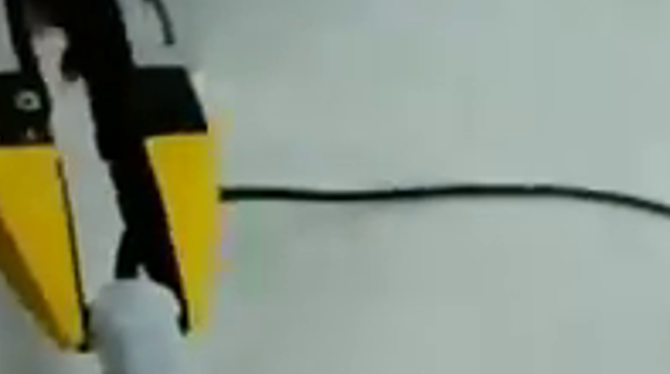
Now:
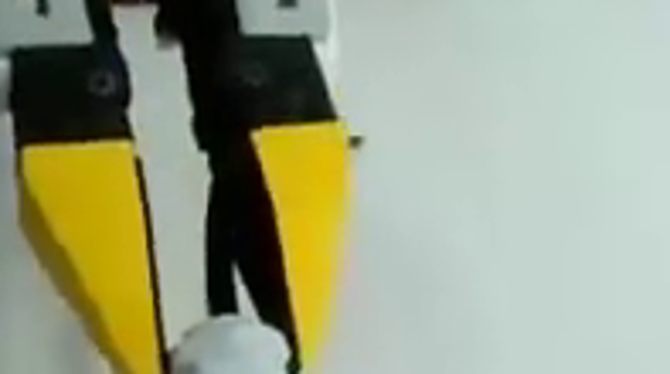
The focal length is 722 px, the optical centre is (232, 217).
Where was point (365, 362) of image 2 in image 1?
[279, 317]
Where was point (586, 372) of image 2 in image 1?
[487, 314]
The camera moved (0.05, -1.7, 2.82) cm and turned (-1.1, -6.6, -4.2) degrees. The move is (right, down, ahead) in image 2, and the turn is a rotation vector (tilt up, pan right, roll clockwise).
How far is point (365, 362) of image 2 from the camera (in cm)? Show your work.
Same point in image 1: (279, 317)
Lens distortion: small
With the camera's turn undone = (279, 317) rotated by (1.1, 6.6, 4.2) degrees = (356, 310)
Disparity in y = 310 - 362 = -52 px
Pixels from centre = 310 - 217 = 93 px
Depth = (focal length · move down - pixels from centre · move ahead) / disparity = (722 · (-1.7) - 93 · 2.82) / (-52) = (-1227.4 - 262.26) / (-52) = -1489.66 / (-52) = 28.6 cm
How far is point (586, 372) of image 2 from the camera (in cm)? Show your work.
Same point in image 1: (487, 314)
Lens distortion: too large to triangulate
Estimated depth ≈ 27.8 cm
